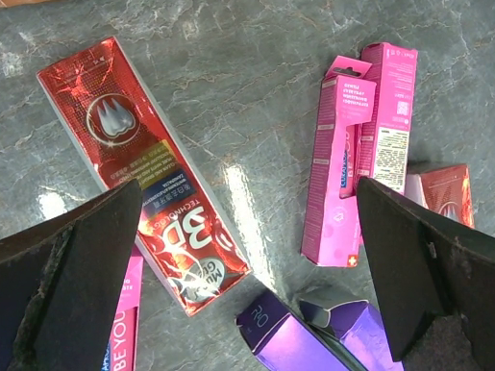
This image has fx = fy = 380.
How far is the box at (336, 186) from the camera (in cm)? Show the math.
True size ≈ 17.8 cm
Edges: (328, 266), (351, 58)
Apparent size = √((351 − 328)² + (266 − 58)²) = 209 px
Depth = focal length × true size ÷ apparent size = 380 × 17.8 ÷ 209 = 32.4 cm
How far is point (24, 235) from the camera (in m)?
0.091
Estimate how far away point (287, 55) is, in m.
0.334
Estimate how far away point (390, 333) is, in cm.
11.4
